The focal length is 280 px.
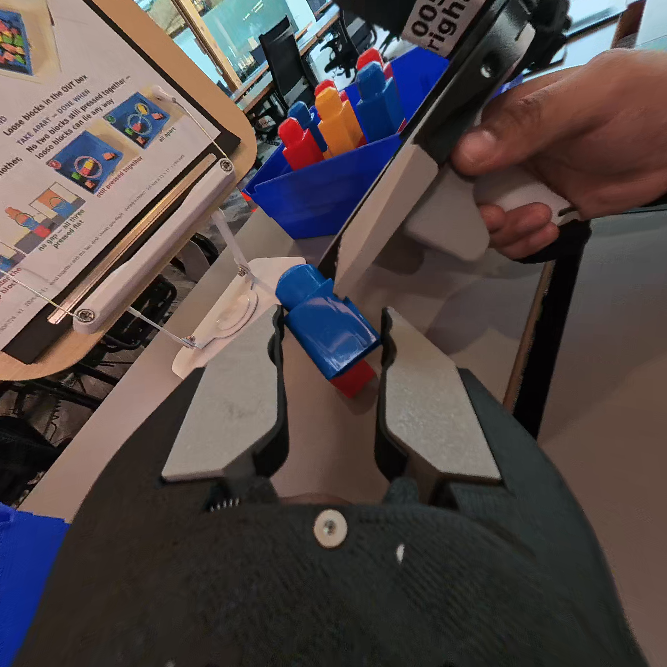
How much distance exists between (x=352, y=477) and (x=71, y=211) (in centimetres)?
31.8

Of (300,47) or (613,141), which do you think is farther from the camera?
(300,47)

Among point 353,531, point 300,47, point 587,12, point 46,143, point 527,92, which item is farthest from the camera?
point 300,47

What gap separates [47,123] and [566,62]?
1.820 feet

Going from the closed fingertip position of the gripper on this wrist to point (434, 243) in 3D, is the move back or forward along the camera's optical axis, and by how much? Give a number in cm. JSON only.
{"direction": "back", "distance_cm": 2.6}

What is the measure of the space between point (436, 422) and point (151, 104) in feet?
1.23

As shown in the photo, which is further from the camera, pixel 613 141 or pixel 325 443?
pixel 325 443

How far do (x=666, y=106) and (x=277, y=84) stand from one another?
2.91 meters

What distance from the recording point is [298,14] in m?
4.63

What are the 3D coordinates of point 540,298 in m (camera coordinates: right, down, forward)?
(0.149, -0.025, 0.201)

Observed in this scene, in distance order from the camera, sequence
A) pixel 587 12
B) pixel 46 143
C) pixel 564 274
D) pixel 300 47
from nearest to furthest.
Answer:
pixel 564 274
pixel 46 143
pixel 587 12
pixel 300 47

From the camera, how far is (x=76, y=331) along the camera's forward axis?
9.36 inches

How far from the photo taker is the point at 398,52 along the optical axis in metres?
3.28

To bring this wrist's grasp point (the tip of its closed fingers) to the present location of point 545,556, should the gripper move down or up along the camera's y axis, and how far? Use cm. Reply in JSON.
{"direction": "down", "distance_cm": 5.4}

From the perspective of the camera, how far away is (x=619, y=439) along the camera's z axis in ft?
0.46

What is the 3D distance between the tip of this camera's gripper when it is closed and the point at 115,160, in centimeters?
26.4

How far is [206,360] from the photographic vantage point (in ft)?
1.26

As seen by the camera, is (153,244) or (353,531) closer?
(353,531)

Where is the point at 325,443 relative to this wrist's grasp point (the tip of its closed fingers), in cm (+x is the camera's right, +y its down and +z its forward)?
(-0.6, 10.3, 7.3)

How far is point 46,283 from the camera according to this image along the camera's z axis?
0.23 m

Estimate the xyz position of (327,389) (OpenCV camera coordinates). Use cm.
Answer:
(-0.6, 5.1, 25.5)

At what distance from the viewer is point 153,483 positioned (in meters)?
0.06

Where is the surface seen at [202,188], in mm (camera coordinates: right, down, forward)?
(-127, -140, 270)

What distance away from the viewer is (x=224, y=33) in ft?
15.13

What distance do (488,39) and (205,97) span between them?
0.30 meters

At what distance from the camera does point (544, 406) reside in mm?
165

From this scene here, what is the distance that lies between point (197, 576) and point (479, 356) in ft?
0.66
